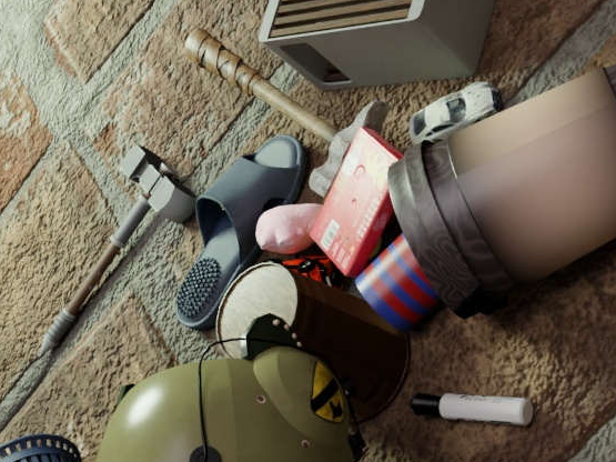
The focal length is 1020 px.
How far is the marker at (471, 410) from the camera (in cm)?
96.2
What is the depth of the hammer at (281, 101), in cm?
119.1
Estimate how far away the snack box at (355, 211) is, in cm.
105.5
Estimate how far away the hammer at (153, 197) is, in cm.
138.4
